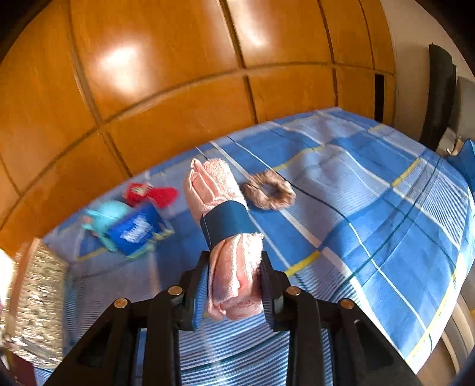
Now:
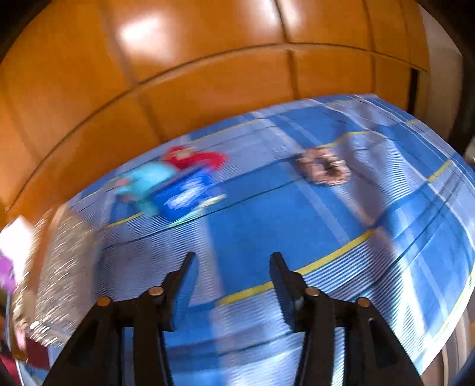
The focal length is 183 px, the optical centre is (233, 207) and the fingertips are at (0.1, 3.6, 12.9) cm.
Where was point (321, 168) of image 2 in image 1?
[267, 193]
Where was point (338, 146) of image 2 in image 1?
[287, 168]
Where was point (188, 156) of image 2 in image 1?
[143, 192]
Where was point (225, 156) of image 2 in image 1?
[176, 190]
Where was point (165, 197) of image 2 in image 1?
[119, 234]
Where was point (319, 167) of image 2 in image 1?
[265, 192]
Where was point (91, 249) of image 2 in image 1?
[64, 279]
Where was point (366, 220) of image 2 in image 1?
[312, 242]
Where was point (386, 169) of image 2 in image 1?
[337, 184]
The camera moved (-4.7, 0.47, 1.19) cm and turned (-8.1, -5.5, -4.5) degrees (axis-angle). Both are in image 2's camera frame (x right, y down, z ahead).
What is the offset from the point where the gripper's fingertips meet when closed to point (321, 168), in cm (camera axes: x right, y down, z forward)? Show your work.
In image 1: (267, 193)
Lens distortion: too large to triangulate
Depth by eye ≈ 21.1 cm
Right of the camera ≈ 11.3 cm
Down from the camera ≈ -5.0 cm
Offset = (right, down, depth) − fingertips = (11.3, -5.0, 21.1) − (0.1, 3.6, 12.9) = (11.2, -8.6, 8.2) cm
Between the fingers? no
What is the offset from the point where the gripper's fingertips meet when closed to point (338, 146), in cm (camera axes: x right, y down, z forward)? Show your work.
In image 1: (287, 168)
Lens distortion: too large to triangulate
Depth by eye ≈ 24.9 cm
Right of the camera ≈ 16.9 cm
Down from the camera ≈ -9.8 cm
Offset = (right, down, depth) − fingertips = (16.9, -9.8, 24.9) − (0.1, 3.6, 12.9) = (16.8, -13.4, 12.0) cm
Between the fingers? no
